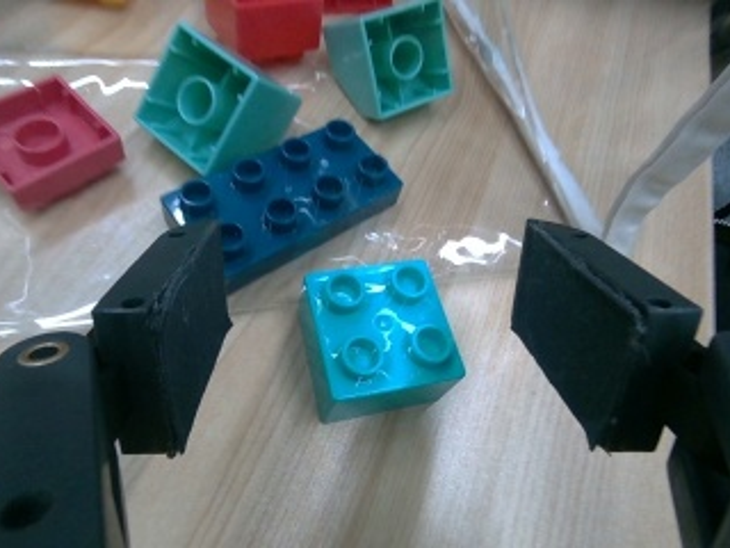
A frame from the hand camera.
[request] Pixel (x=226, y=71) nearer to the lens than pixel (x=617, y=23)?
[reply] Yep
[request] How far into the scene is pixel (x=498, y=323), counting from the camera?
[reply] Approx. 145 millimetres
[request] Is it pixel (x=562, y=23) or pixel (x=477, y=133) that's farther from the camera?
[reply] Pixel (x=562, y=23)
[request] I'd like the distance from the camera to pixel (x=124, y=28).
[reply] Approx. 178 millimetres
[request] For this image, determine the depth of pixel (x=325, y=364).
[reply] Approx. 108 millimetres
[request] What's the spatial distance between pixel (x=226, y=71) and pixel (x=617, y=23)?
[reply] Approx. 204 millimetres
